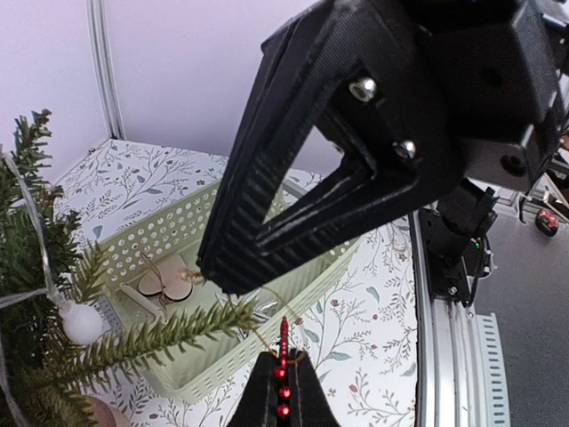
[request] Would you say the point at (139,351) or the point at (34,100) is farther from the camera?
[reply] The point at (34,100).
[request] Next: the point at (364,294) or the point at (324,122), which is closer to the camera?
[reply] The point at (324,122).
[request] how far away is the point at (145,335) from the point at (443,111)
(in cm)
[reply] ~11.5 cm.
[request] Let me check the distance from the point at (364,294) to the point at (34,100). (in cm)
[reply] ~69.1 cm.
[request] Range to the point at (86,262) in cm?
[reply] ~11.1 cm.
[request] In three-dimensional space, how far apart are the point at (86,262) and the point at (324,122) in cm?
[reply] ~11.1 cm.
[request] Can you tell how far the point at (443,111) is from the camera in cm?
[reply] ~7.3 cm.
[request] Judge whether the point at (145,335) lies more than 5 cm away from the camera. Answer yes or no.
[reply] Yes.
